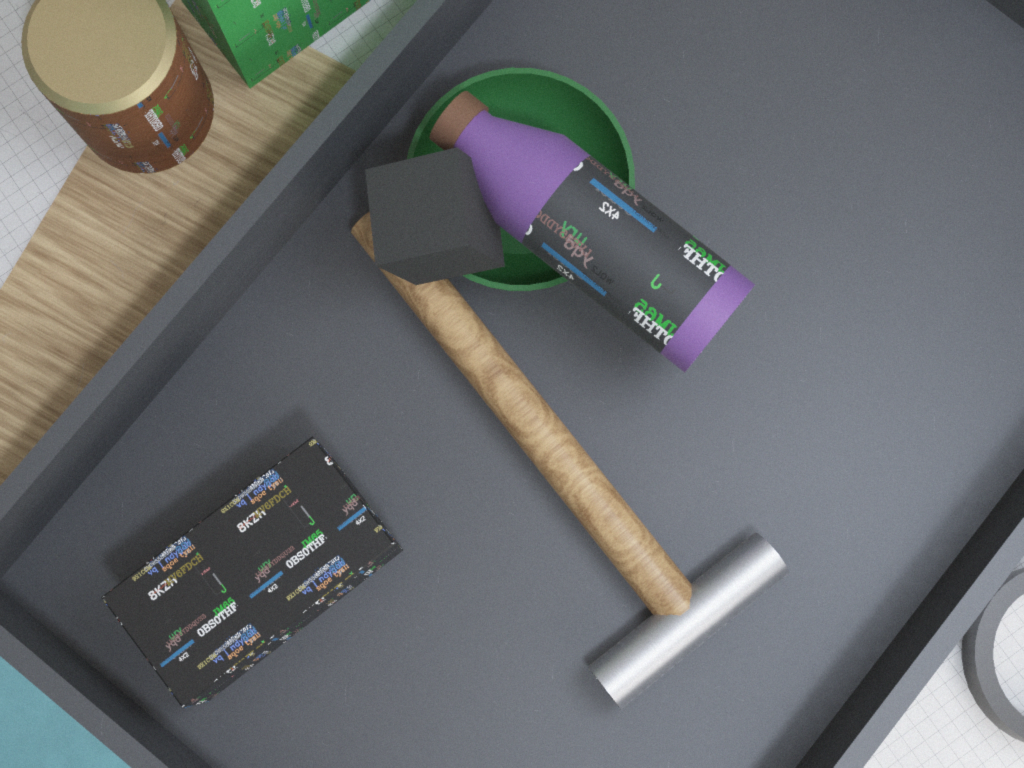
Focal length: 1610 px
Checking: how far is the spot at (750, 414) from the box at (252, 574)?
Around 27.3 cm, point to point.
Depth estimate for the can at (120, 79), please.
I'd say 76.0 cm.
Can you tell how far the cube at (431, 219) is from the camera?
Its depth is about 76.1 cm.
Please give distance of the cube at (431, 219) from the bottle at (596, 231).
Estimated: 7.8 cm.
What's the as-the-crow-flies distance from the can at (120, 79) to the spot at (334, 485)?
It comes to 21.7 cm.
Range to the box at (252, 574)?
Looks like 76.5 cm.
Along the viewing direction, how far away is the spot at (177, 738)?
I'd say 81.9 cm.
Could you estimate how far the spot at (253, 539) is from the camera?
About 76.7 cm from the camera.
